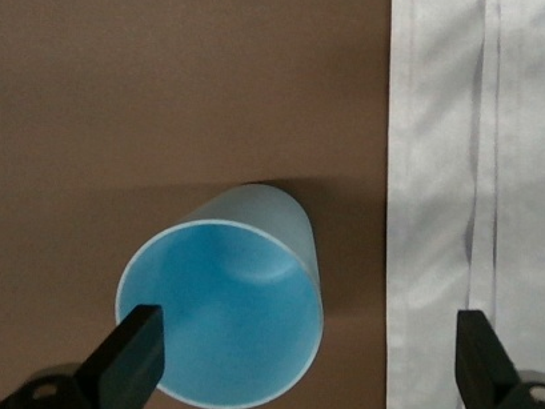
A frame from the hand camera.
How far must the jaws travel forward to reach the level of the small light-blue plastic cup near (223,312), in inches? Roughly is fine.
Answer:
3 in
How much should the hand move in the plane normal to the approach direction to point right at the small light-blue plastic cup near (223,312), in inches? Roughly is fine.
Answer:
left by 2 in, down by 1 in
